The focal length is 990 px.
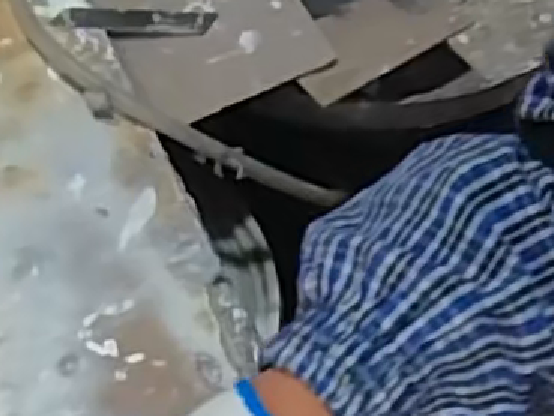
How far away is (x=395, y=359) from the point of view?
0.32 meters

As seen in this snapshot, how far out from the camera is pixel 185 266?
0.52m

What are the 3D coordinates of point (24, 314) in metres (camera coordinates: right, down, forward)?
(-0.127, 0.053, 0.510)

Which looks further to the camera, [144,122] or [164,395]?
[144,122]

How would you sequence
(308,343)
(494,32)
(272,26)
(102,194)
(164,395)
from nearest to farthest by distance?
(308,343) → (164,395) → (102,194) → (272,26) → (494,32)

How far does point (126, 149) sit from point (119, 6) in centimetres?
11.5

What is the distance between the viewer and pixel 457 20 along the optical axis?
24.32 inches

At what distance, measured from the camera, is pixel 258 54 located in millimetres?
601

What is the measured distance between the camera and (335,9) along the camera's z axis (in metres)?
0.62

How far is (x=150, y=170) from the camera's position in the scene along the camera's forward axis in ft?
1.82

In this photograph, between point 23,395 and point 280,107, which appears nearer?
point 23,395

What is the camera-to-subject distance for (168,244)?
20.79 inches

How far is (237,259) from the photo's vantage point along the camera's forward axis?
707 mm

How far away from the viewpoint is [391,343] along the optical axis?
0.32m

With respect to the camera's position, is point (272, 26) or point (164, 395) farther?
point (272, 26)

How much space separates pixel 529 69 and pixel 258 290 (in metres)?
0.24

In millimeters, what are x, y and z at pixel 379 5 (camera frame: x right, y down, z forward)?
(65, -130, 624)

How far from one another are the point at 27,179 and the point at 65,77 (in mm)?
71

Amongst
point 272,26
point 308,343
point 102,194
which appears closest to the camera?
point 308,343

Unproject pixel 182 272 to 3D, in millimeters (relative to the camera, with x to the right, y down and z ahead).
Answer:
(-49, 33, 521)

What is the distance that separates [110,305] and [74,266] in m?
0.03

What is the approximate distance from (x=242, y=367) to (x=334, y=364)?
0.609 ft

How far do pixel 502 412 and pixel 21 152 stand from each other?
1.105 ft
